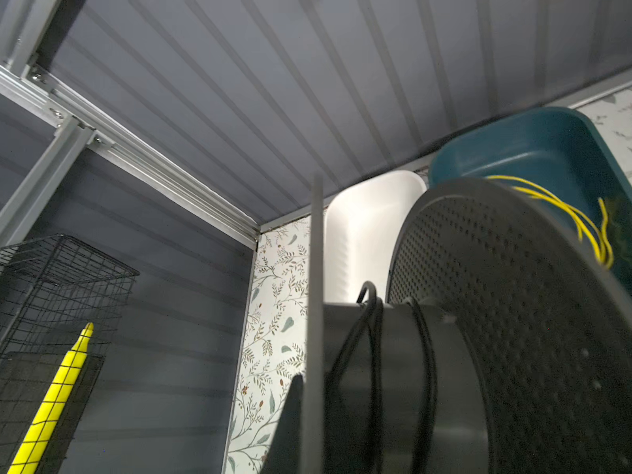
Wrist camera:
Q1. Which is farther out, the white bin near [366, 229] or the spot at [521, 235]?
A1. the white bin near [366, 229]

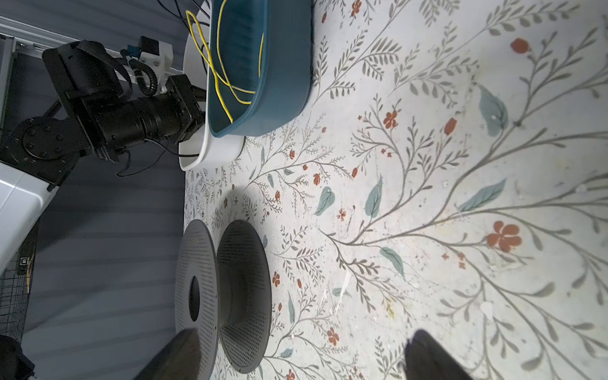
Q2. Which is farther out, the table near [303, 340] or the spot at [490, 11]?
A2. the table near [303, 340]

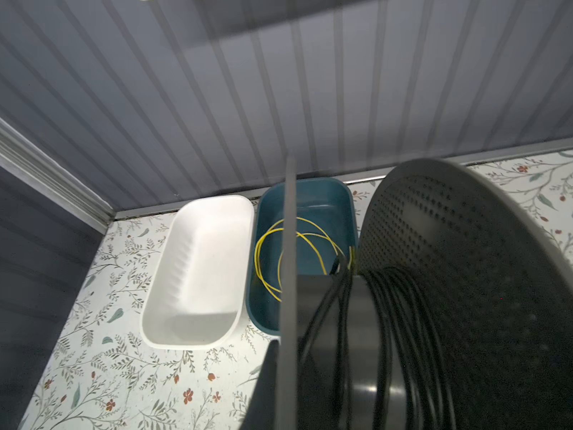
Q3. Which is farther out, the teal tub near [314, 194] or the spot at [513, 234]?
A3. the teal tub near [314, 194]

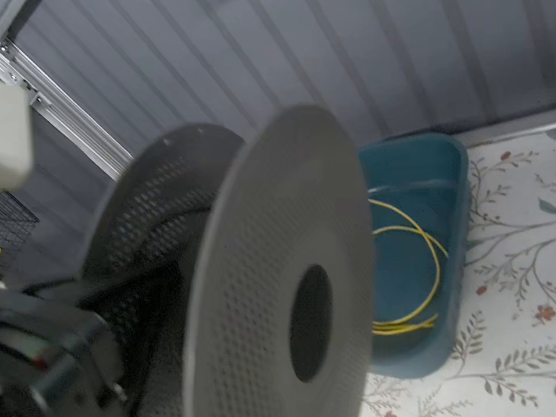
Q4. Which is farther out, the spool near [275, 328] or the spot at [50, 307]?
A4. the spool near [275, 328]

